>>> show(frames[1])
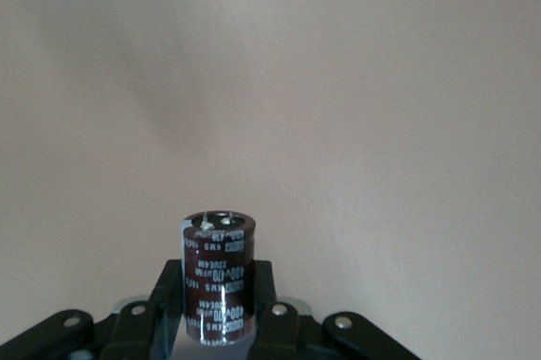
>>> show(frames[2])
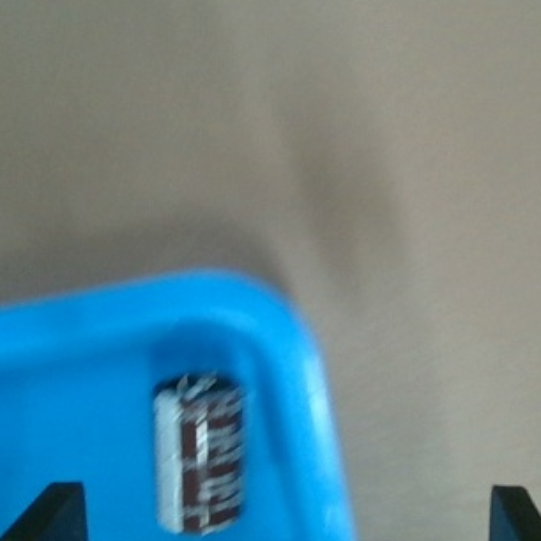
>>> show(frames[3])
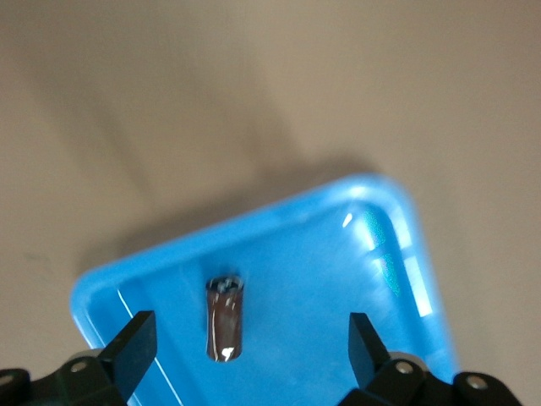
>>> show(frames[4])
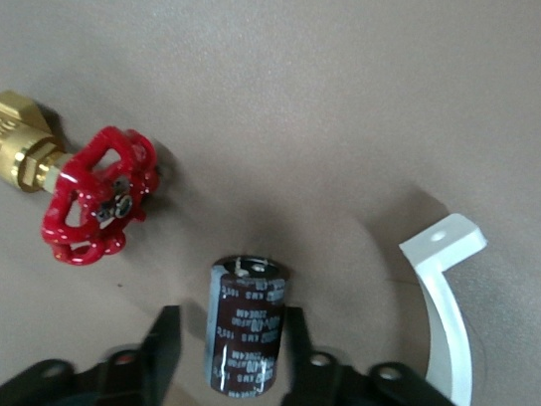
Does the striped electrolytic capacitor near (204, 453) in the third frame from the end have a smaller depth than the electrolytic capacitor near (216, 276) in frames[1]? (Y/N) N.
